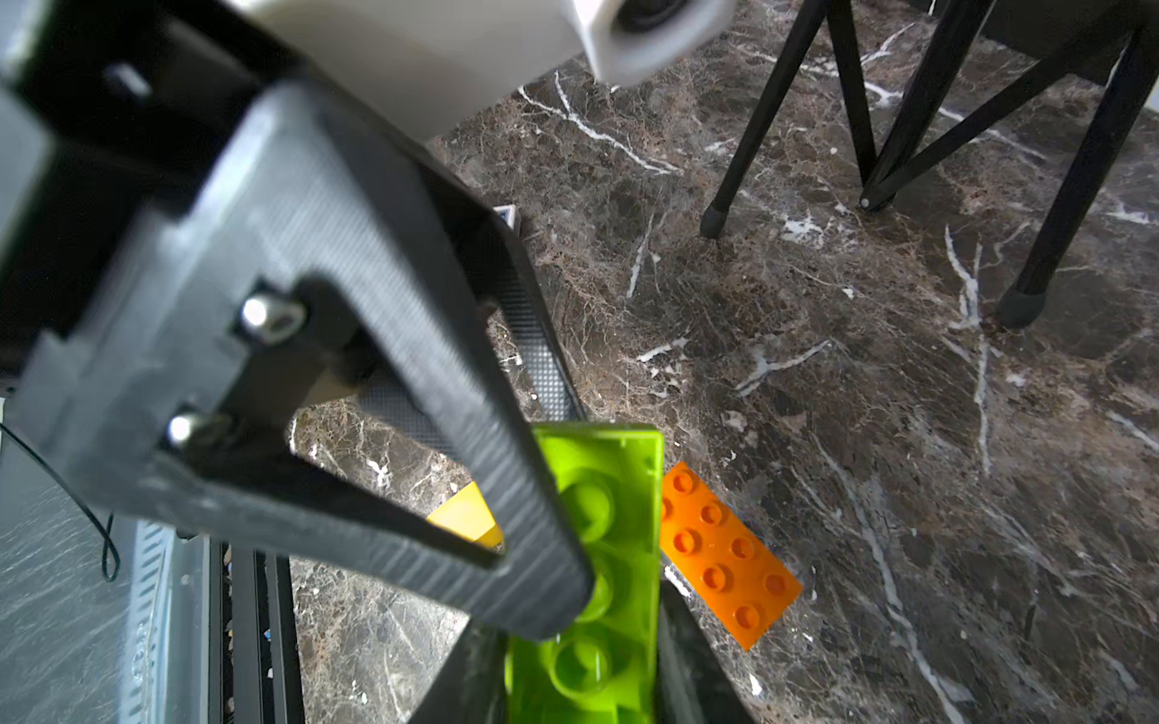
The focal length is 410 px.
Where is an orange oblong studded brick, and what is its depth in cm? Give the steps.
Location: (738, 577)
Edge pixels: (688, 580), (745, 526)
Apparent size = √((745 - 688)² + (580 - 526)²) = 79 px
Physical size ≈ 3.1 cm
Depth = focal length × physical size / apparent size = 410 × 3.1 / 79 = 16.1 cm
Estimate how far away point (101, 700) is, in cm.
29.3
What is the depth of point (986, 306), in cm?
26.6
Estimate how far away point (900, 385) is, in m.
0.258
